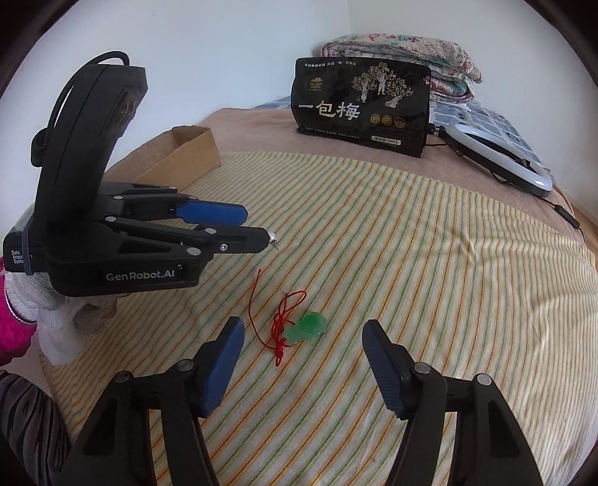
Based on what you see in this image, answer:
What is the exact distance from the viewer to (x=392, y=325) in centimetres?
14.0

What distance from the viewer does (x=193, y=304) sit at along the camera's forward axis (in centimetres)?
16.8

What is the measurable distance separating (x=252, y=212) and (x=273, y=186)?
5.1 cm

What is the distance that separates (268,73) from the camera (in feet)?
2.21

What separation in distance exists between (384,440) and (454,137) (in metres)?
0.43

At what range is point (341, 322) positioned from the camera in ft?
0.48

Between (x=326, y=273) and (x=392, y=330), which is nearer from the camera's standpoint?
(x=392, y=330)

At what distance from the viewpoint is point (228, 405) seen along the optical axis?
11.8 cm

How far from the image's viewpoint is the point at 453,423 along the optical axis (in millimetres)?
90

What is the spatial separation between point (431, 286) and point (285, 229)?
0.446 feet

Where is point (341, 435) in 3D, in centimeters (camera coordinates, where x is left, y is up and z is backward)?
(-2.3, -10.0, -10.1)

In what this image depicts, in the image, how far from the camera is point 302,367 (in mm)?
131

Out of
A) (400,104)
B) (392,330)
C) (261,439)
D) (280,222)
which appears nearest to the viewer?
(261,439)

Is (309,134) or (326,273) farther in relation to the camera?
(309,134)

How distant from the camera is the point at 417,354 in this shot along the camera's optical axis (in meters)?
0.12

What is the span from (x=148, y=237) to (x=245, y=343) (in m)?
0.09

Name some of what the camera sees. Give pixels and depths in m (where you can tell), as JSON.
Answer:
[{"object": "red cord", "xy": [280, 321]}, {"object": "folded quilt", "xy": [400, 57]}, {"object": "green jade pendant", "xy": [306, 326], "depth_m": 0.147}, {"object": "pearl", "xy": [274, 237]}, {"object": "towel", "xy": [412, 262], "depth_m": 0.169}]

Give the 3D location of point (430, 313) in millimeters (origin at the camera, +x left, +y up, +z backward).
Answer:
(-91, -38, -139)
